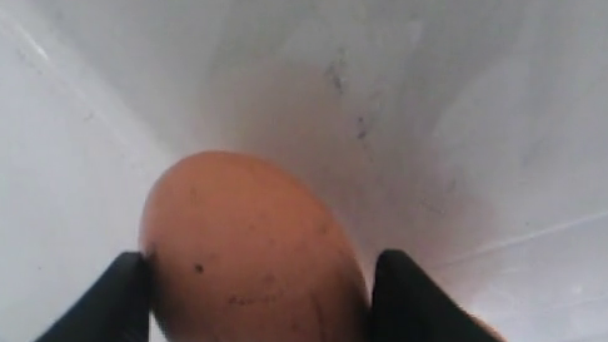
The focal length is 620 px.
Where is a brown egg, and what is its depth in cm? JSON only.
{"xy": [260, 297], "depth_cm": 10.7}
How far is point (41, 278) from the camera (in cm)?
18.5
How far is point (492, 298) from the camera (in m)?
0.155
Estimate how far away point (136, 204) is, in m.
0.160
